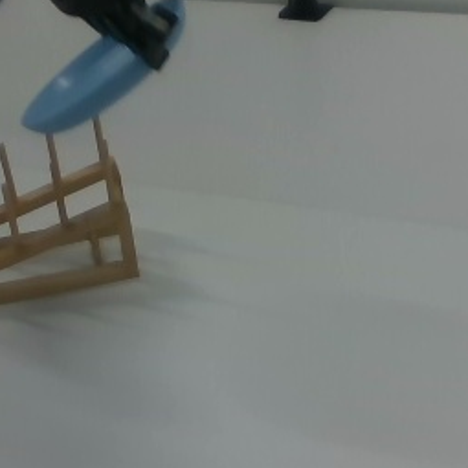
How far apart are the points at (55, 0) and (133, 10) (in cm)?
6.4
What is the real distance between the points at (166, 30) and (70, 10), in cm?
8.0
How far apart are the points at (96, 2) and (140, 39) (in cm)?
9.4
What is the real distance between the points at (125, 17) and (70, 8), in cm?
5.0
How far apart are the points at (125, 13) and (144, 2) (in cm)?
1.8
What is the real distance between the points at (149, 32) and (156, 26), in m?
0.014
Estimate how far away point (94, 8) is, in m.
0.886
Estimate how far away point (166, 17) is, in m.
0.908
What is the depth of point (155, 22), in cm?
90.9
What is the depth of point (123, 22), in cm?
93.0
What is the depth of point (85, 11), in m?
0.890
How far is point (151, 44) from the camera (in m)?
0.937
